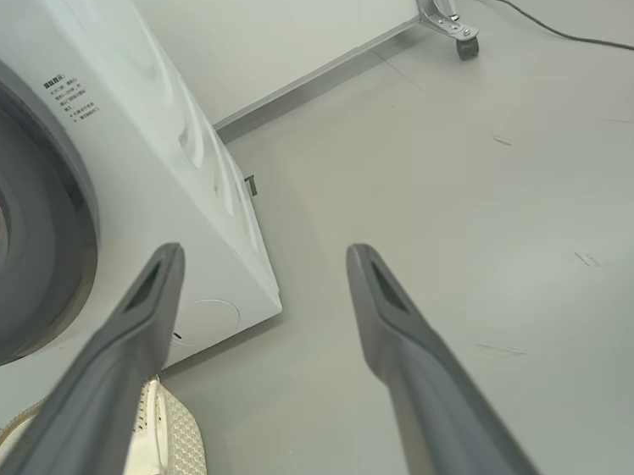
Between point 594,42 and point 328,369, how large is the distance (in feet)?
2.536

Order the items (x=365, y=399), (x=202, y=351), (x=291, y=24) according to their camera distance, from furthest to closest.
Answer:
1. (x=291, y=24)
2. (x=202, y=351)
3. (x=365, y=399)

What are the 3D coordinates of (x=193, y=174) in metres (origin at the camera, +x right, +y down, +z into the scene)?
(-0.155, -0.080, 0.502)

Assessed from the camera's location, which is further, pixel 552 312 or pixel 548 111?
pixel 548 111

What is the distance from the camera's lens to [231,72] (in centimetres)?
95.5

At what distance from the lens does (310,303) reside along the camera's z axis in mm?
638

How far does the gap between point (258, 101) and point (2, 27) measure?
2.447ft

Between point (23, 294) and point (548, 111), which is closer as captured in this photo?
point (23, 294)

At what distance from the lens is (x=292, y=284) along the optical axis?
0.677 m

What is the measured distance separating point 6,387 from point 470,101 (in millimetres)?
931

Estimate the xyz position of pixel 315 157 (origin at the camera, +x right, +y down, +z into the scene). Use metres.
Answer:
(-0.007, -0.173, 0.907)

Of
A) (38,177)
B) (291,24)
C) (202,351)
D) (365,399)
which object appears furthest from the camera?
(291,24)

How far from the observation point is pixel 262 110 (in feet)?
3.674

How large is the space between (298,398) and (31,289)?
0.352 meters

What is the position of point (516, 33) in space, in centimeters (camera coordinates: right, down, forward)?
(41.5, -43.2, 94.9)

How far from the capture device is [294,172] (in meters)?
0.895

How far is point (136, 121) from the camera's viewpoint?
1.255 ft

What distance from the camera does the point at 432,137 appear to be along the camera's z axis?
81.0 centimetres

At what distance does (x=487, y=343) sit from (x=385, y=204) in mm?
298

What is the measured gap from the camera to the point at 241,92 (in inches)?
38.90

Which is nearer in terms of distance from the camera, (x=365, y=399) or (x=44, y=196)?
(x=44, y=196)

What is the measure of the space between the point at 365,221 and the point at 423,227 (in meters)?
0.096

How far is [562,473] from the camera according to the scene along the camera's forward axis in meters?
0.398
